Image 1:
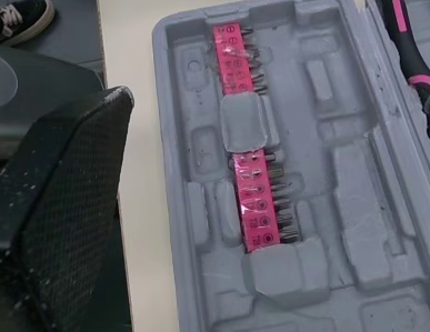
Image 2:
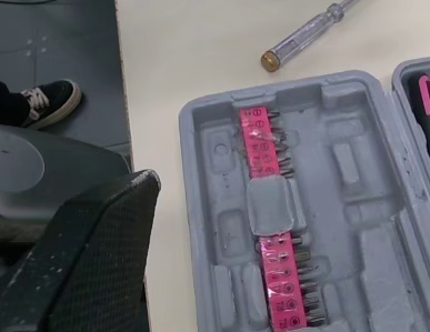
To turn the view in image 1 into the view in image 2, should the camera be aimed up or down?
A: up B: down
A
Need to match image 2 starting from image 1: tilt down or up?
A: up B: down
A
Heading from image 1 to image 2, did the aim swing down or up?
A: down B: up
B
